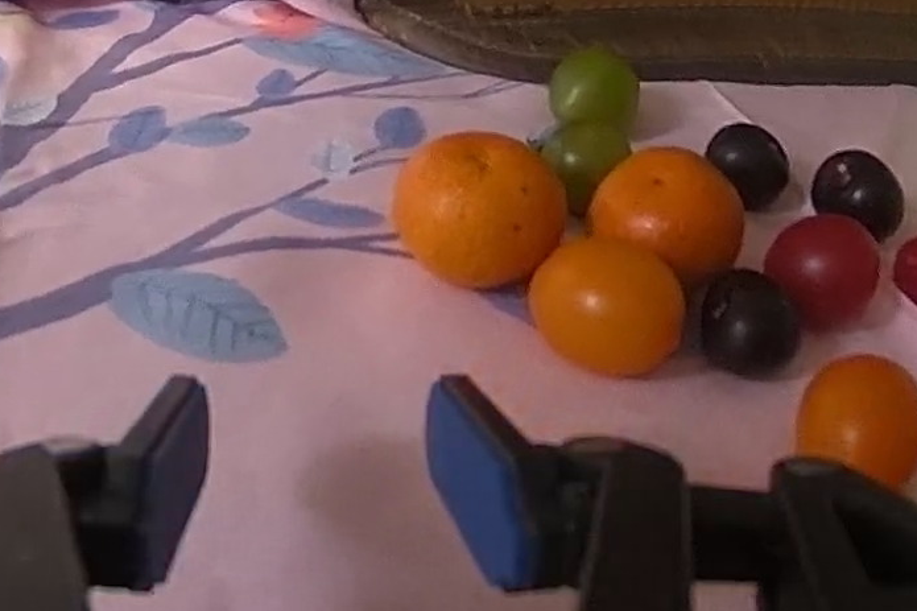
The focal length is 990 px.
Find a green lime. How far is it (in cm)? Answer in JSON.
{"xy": [579, 155], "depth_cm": 26.2}
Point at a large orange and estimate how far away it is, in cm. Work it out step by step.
Pixel: (478, 202)
Edges: (423, 264), (531, 150)
Size in the image = √((531 - 423)² + (264 - 150)²) = 157 px
Actual size ≈ 3.8 cm
Depth = focal length × actual size / size in the image = 990 × 3.8 / 157 = 24.0 cm
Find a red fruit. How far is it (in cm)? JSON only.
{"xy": [822, 263], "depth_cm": 22.2}
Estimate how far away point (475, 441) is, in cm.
12.2
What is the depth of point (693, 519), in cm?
9.4
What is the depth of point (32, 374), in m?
0.202
